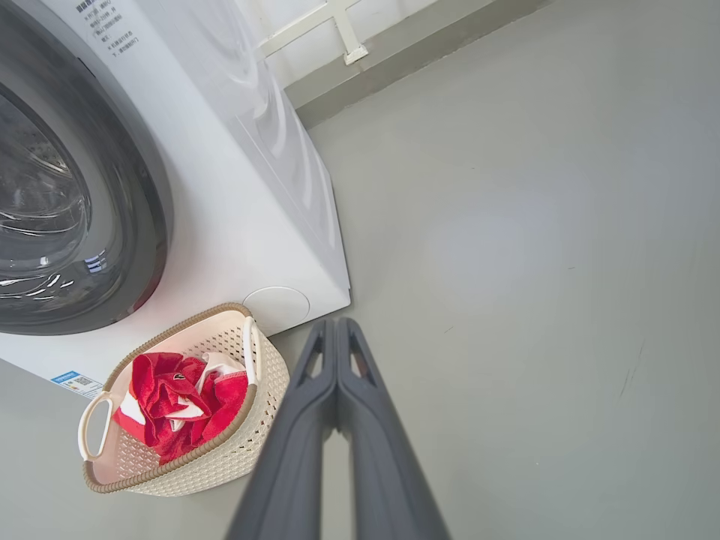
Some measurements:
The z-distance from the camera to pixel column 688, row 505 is 30.5 centimeters.
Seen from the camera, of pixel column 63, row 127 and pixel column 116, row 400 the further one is pixel column 116, row 400.
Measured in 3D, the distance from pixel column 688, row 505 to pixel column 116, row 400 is 65.9 centimeters.
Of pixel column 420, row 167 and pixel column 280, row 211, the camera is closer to pixel column 280, row 211.
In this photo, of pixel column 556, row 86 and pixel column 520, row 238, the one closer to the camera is pixel column 520, row 238.
